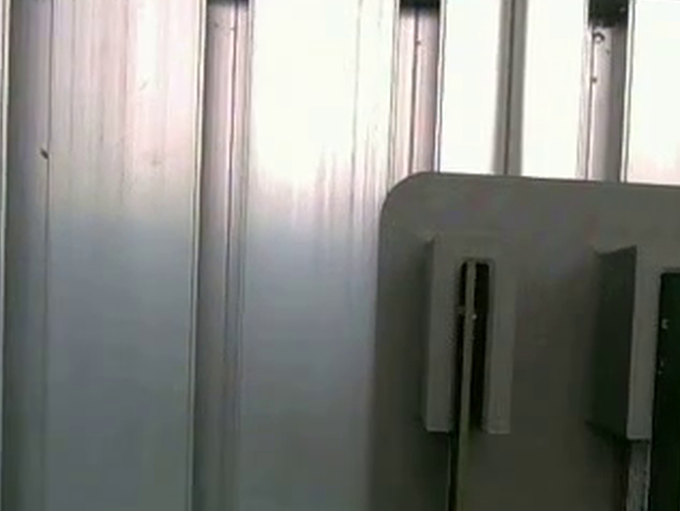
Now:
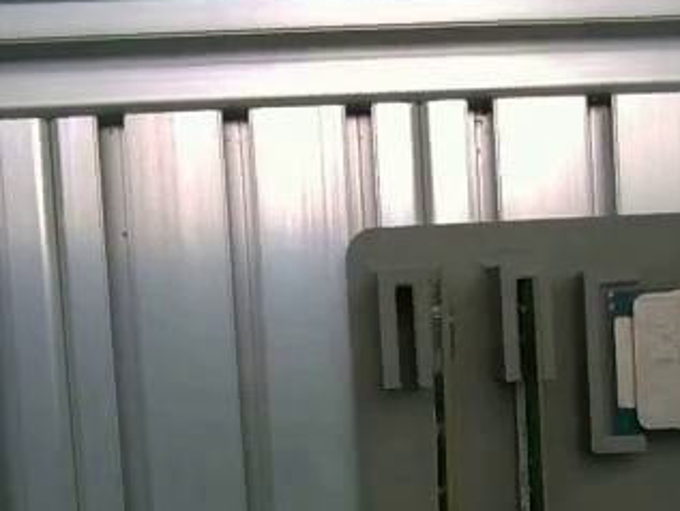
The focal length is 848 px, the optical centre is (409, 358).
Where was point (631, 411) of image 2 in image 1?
out of view
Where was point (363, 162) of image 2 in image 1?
[419, 77]
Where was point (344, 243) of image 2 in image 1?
[379, 196]
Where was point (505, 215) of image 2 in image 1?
[631, 176]
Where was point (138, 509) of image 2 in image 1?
out of view
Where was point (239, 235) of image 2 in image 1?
[218, 169]
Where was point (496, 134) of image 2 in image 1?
[629, 51]
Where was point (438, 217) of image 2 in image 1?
[527, 170]
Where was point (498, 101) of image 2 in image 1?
[638, 2]
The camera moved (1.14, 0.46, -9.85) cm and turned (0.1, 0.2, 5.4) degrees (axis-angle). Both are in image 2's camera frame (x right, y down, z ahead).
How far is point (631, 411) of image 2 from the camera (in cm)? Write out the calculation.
Match in image 1: out of view, so can't triangulate
Estimated depth ≈ 26.4 cm
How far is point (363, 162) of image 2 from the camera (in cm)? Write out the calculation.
Match in image 1: (419, 77)
Lens distortion: small
Corrected for the turn = (419, 77) rotated by (-0.1, -0.2, -5.4) degrees = (390, 79)
Shift in y = 79 − 162 = -83 px
Pixels from centre = 79 − 358 = -279 px
Depth = (focal length × move down − pixels from centre × move ahead) / shift = (848 × 0.46 − (-279) × (-9.85)) / (-83) = (390.08 − 2748.15) / (-83) = -2358.07 / (-83) = 28.4 cm
